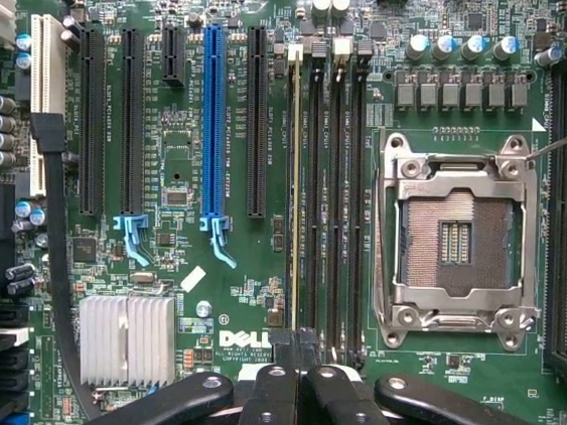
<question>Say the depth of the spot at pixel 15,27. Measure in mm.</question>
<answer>194</answer>
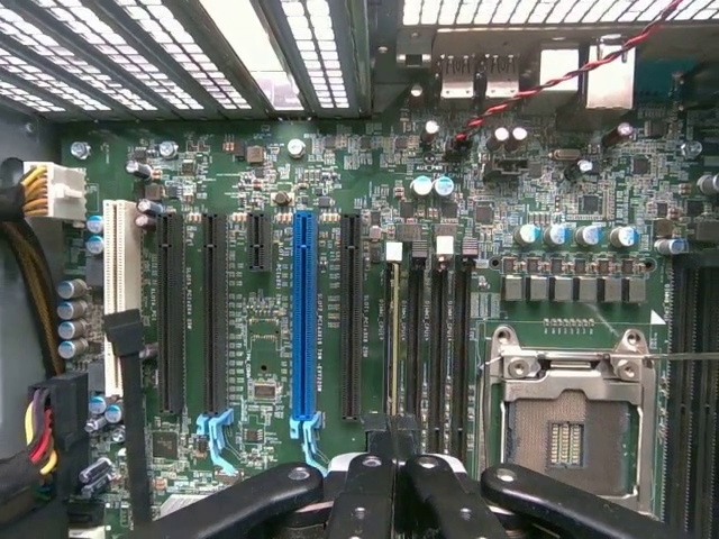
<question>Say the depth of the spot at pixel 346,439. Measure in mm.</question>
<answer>201</answer>
